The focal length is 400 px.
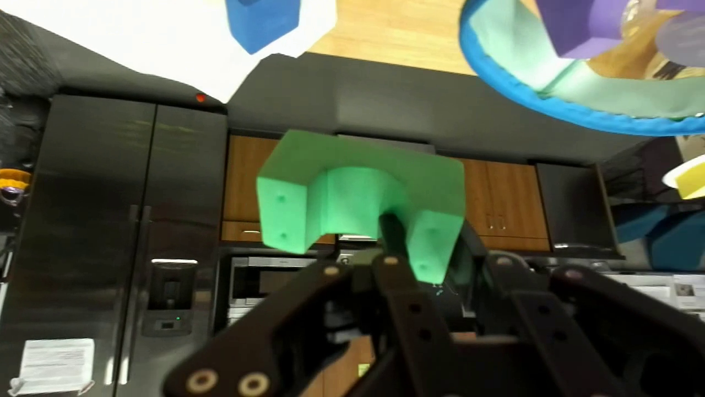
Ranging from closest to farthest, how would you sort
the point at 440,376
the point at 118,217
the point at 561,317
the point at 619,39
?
the point at 440,376 → the point at 561,317 → the point at 619,39 → the point at 118,217

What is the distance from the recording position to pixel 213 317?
7.383 ft

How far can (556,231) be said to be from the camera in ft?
9.389

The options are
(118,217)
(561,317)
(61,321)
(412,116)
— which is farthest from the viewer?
(412,116)

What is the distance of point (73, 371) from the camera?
1910 mm

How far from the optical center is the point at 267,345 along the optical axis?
88 mm

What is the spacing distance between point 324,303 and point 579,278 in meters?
0.073

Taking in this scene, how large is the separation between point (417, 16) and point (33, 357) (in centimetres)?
230.8

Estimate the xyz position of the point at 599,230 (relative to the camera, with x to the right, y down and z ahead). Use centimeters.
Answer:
(181.0, 23.4, 297.0)

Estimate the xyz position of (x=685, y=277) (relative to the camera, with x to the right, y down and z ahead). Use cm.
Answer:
(273.5, 64.7, 332.4)

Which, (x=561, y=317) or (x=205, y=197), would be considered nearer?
(x=561, y=317)

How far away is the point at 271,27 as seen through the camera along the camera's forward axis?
18.14 inches

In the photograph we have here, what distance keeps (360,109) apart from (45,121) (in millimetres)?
1827

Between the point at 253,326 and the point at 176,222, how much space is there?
242.5 cm

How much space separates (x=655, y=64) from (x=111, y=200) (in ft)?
8.227

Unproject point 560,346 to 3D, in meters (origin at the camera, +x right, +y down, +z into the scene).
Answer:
(0.043, 0.031, 0.084)

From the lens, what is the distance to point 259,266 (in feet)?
8.405

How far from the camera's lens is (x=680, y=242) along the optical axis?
3.188m

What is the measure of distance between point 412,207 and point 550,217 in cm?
309.0

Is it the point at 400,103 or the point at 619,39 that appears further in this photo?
the point at 400,103

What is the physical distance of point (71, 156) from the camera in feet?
7.513

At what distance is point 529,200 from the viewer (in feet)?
9.551

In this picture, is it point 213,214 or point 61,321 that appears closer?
point 61,321
